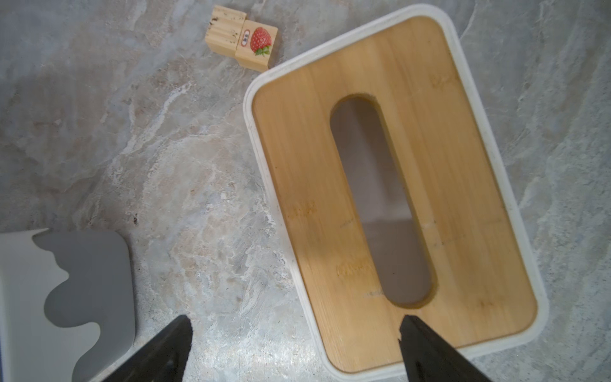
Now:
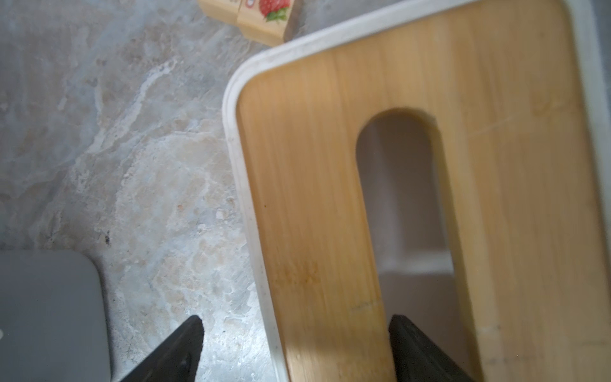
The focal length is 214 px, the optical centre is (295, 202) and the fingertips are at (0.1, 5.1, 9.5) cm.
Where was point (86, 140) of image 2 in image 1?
[121, 144]
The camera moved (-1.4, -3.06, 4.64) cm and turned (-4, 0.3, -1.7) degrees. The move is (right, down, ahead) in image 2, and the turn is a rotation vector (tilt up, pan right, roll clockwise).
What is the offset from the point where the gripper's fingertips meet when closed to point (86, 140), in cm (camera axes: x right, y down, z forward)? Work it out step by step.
In image 1: (121, 144)
Lens distortion: small
Without the rotation = (121, 144) rotated by (4, -0.3, 1.7) degrees = (117, 122)
Disparity in x = 117 - 86 = 31 px
Pixels from centre = 117 - 295 = -178 px
Depth = (focal length * move right - pixels from centre * move ahead) / disparity = (214 * (-1.4) - (-178) * 4.64) / 31 = (-299.6 - (-825.92)) / 31 = 526.32 / 31 = 17.0 cm
Right of the camera: about -16.6 cm
Down from the camera: about -4.7 cm
From the fingertips = (right, down, depth) - fingertips = (-16.6, -4.7, 17.0) - (0.1, 5.1, 9.5) = (-16.7, -9.8, 7.5) cm
Would closing now pinch that exact spot? no
